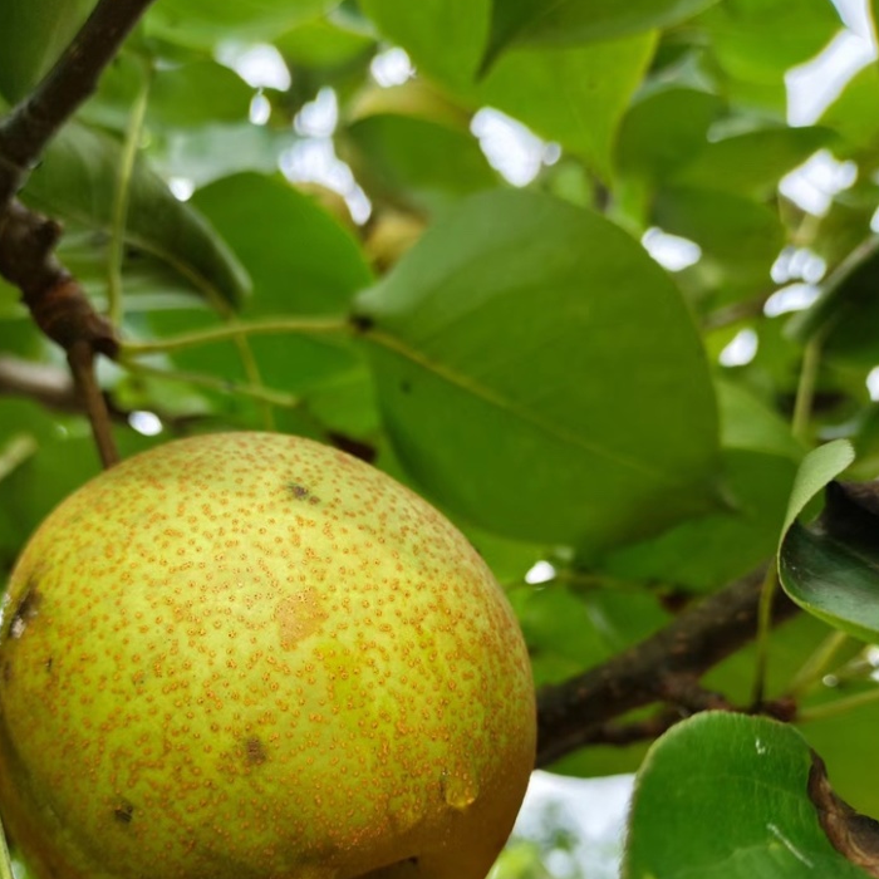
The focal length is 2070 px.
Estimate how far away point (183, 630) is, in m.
0.257
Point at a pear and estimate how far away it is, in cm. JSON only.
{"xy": [260, 713], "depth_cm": 25.2}
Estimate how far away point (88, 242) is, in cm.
35.2
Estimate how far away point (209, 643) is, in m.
0.255
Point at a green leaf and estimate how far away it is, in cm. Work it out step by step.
Position in the image: (541, 373)
Opposite edges: (418, 242), (678, 519)
Apparent size = √((678 − 418)² + (519 − 242)²) = 380 px
True size ≈ 6.1 cm
Distance = focal length × true size / apparent size = 2070 × 6.1 / 380 = 33.2 cm
